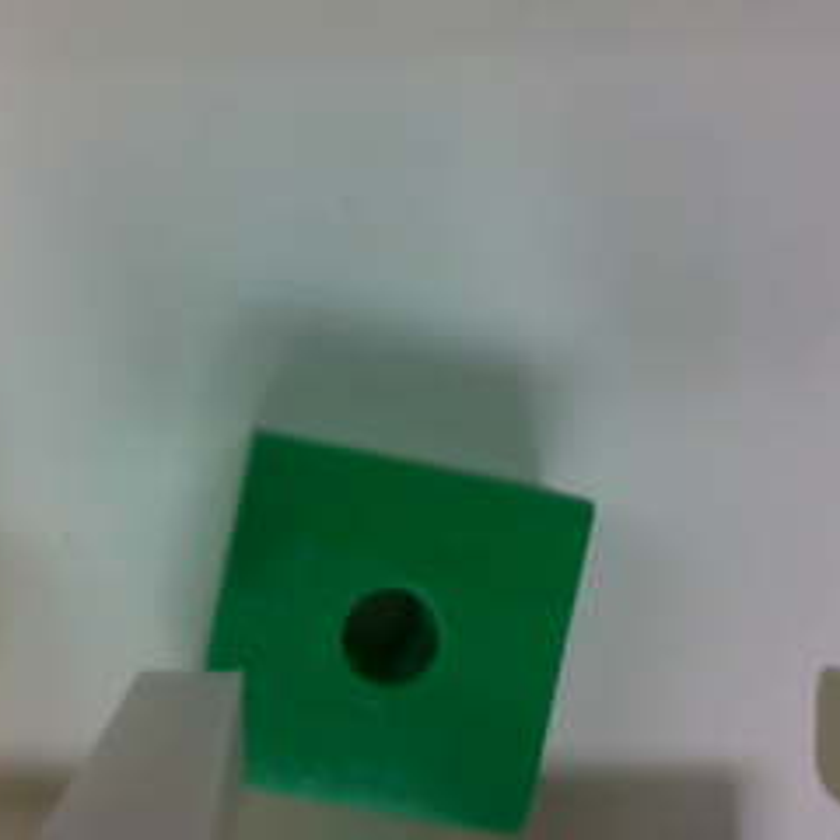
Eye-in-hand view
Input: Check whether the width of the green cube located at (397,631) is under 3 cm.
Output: no
